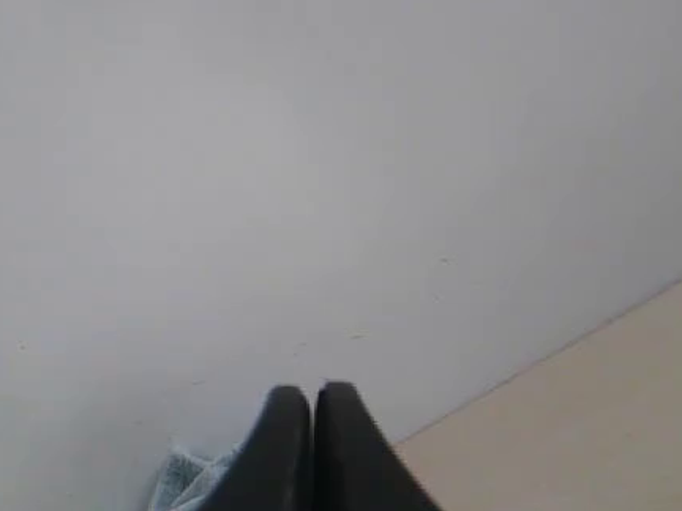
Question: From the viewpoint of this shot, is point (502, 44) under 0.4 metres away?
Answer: No.

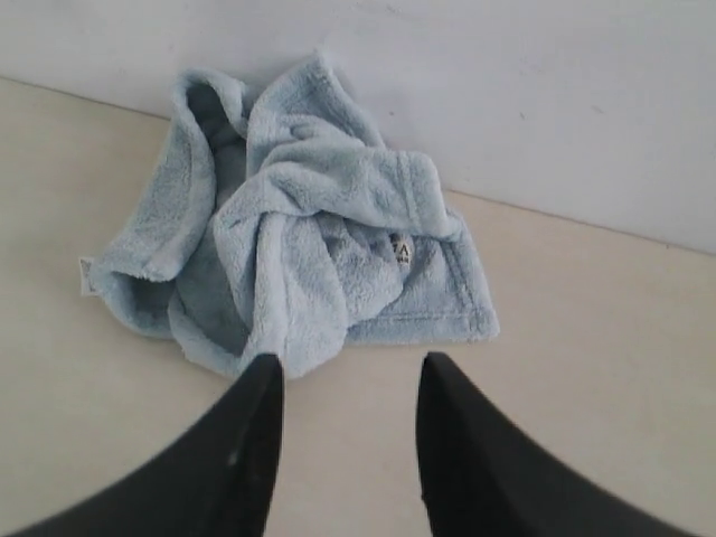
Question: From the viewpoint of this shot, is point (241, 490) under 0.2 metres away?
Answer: Yes.

